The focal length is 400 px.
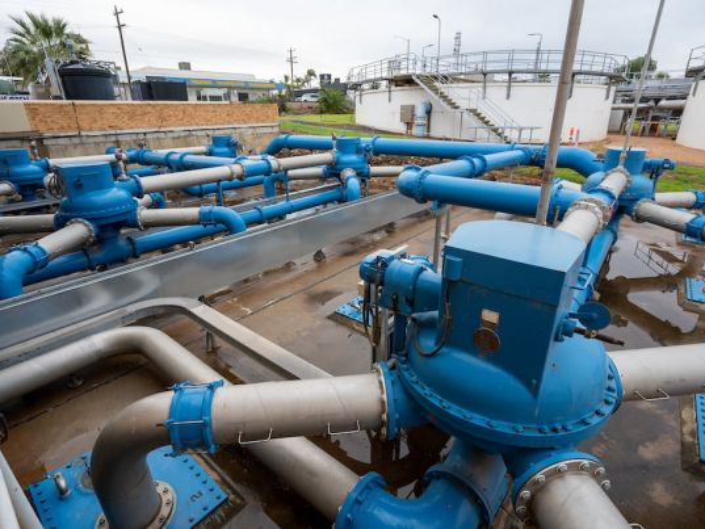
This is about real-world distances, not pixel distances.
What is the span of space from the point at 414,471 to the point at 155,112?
45.6ft

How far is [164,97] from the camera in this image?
55.8ft

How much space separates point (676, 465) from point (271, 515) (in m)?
2.97

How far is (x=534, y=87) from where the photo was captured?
1886cm

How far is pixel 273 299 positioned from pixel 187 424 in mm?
3605

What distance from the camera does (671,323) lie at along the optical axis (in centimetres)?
481

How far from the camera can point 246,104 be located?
1587 cm

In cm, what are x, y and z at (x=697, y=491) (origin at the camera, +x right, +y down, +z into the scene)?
(240, 158, 278)

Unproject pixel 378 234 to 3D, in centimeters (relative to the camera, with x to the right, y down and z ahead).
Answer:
(52, -60, 797)

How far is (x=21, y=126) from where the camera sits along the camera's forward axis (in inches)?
417

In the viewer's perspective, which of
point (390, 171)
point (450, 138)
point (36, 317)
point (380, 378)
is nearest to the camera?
point (380, 378)

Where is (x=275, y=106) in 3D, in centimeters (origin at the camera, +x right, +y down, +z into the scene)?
(-328, -667, 1702)

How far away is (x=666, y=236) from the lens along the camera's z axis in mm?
7479

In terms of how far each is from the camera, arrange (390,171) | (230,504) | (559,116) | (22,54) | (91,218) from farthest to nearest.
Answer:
(22,54) → (390,171) → (91,218) → (230,504) → (559,116)

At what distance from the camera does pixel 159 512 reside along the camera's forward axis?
101 inches

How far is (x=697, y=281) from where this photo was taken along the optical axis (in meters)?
5.58

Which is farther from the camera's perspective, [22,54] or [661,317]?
[22,54]

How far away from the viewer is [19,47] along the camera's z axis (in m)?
25.0

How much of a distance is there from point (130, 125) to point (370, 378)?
13606mm

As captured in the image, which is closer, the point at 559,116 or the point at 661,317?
the point at 559,116

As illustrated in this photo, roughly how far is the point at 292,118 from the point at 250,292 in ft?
100

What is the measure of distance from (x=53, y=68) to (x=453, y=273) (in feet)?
56.9

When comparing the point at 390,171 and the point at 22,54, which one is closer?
the point at 390,171
